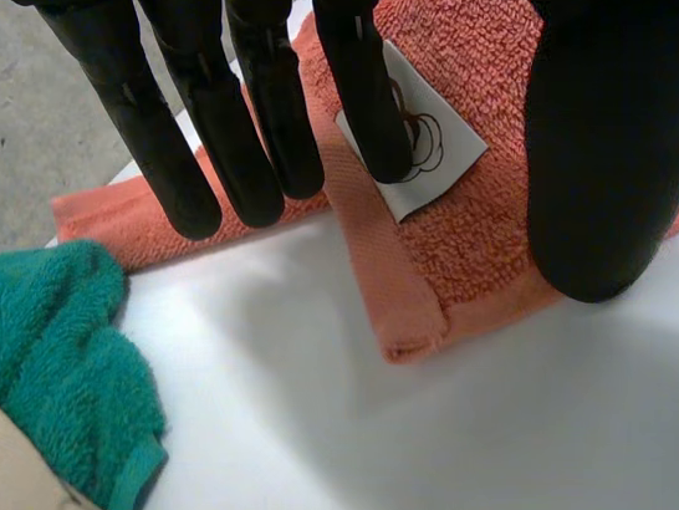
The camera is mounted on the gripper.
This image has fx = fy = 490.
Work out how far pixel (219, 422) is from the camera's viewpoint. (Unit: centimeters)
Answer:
14.0
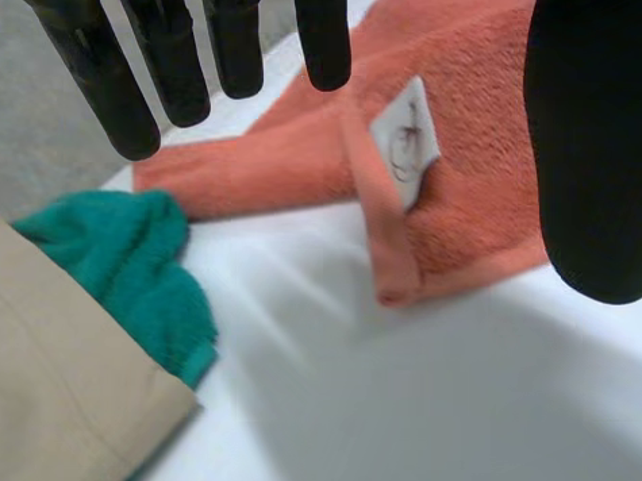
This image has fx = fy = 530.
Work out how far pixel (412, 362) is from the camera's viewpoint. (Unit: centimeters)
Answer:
16.4
